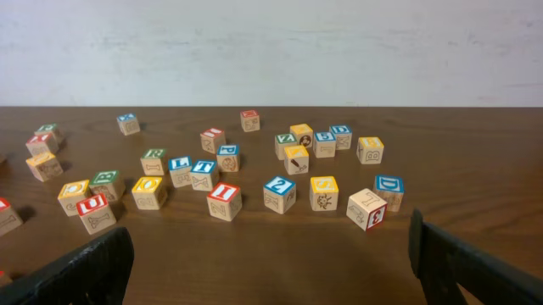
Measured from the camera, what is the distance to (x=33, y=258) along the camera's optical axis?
0.958 ft

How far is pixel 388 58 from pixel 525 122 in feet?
0.887

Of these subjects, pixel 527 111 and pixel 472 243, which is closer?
pixel 472 243

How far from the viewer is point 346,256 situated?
0.893ft

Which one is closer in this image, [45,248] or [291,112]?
[45,248]

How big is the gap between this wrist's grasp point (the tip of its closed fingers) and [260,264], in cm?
19.2

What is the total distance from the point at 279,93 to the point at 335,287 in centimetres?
43.4

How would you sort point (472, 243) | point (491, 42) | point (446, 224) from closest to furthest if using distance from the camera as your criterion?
point (472, 243)
point (446, 224)
point (491, 42)

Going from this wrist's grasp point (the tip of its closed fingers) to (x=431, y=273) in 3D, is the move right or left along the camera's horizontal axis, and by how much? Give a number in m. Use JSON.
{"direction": "right", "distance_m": 0.051}

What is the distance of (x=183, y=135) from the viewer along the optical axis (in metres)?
0.512

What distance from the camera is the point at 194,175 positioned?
35.9 cm

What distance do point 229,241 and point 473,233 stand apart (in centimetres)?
26.0

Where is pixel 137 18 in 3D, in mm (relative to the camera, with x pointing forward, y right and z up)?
(545, -262, 266)

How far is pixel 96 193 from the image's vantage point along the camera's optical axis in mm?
350

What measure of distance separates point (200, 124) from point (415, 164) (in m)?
0.387

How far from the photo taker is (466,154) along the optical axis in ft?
1.364

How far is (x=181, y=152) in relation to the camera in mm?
458

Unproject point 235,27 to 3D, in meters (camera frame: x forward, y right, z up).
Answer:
(0.538, -0.066, 0.243)

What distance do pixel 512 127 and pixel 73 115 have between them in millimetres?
884

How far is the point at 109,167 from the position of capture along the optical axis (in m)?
0.432

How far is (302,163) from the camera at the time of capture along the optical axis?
386 mm

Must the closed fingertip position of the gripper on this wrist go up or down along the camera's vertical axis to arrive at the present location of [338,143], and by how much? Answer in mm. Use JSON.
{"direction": "up", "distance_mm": 47}

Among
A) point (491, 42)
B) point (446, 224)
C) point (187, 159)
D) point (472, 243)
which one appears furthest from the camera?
point (491, 42)

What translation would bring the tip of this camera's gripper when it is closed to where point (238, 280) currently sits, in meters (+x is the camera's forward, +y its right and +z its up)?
(0.162, -0.028, -0.087)

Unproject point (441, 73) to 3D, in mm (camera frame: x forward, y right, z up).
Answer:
(549, 347, 157)

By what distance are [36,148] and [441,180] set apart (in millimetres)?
621
